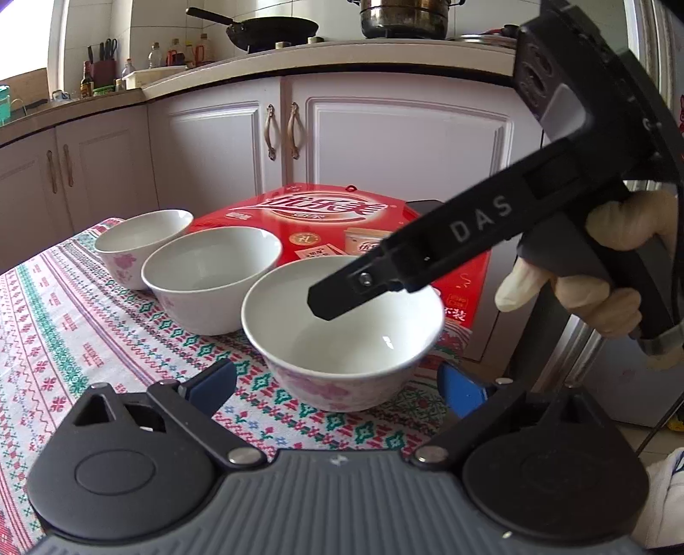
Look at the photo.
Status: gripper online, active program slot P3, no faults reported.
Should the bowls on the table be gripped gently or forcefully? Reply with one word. Gently
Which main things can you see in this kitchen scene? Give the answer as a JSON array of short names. ["bowls", "red box", "patterned tablecloth", "cabinets", "countertop", "frying pan", "metal pot", "gripper", "gloved hand"]
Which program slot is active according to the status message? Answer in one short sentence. The active program slot is P3.
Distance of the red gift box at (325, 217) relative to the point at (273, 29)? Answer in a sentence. The red gift box at (325, 217) lies at a distance from the point at (273, 29) of about 74.5 centimetres.
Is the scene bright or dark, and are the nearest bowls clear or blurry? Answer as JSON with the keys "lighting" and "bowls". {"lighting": "bright", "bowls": "clear"}
